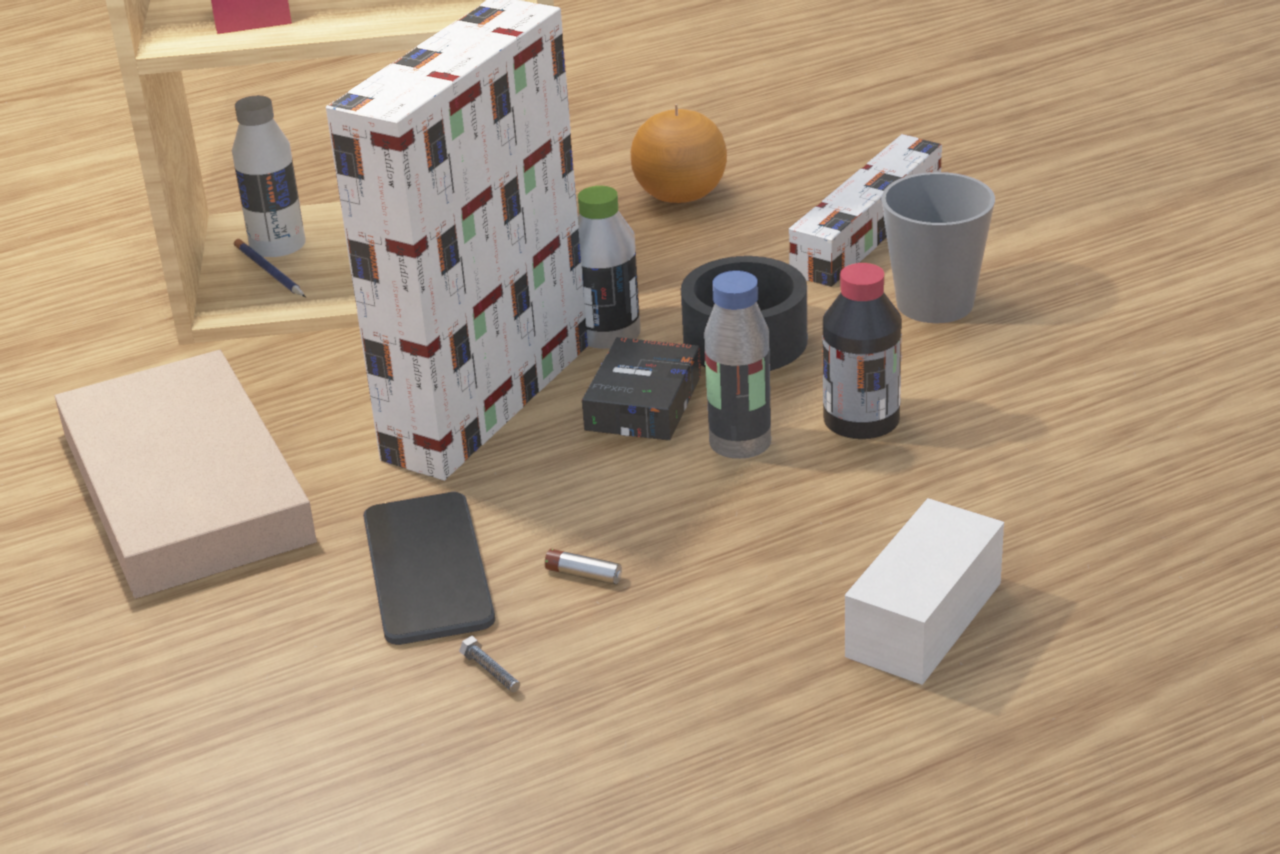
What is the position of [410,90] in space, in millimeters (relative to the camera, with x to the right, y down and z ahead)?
(-148, -218, 1326)

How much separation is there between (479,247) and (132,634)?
1.141ft

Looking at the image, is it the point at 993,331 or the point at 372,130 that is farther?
the point at 993,331

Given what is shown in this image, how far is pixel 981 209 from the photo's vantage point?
1.575 meters

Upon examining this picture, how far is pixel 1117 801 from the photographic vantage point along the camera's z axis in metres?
1.150

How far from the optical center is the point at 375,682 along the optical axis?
1.269 meters

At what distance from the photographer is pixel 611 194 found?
1.533 meters

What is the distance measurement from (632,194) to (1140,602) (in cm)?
66.9

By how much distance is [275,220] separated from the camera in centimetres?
168.6

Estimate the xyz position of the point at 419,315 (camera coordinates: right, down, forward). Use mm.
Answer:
(-147, -75, 1370)

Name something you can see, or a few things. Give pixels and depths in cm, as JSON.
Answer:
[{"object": "block", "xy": [923, 590], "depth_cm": 123.8}]

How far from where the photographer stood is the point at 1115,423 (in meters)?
1.458

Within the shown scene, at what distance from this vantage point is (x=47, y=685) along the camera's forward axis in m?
1.284

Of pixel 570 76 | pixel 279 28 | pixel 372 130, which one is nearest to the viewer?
pixel 372 130

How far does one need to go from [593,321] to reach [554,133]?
0.169m

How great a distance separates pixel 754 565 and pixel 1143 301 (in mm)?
444

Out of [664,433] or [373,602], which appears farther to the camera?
[664,433]

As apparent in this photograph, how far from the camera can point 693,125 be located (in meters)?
1.729
